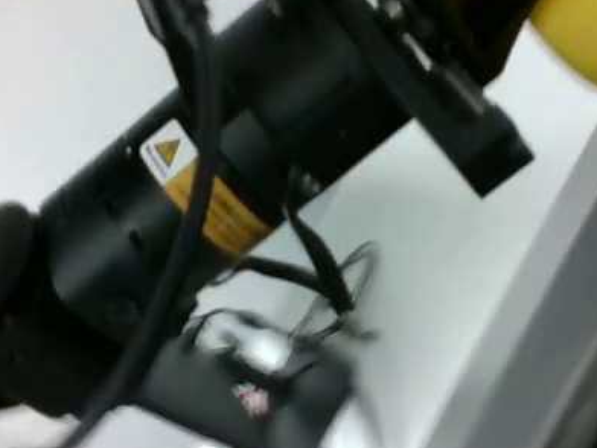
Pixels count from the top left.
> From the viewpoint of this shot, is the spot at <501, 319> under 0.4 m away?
no
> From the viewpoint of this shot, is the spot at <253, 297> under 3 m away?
yes
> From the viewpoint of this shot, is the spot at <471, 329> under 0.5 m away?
no
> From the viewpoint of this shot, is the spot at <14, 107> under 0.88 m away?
no
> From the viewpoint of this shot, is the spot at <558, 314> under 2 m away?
yes
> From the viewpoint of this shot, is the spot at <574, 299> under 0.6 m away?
no
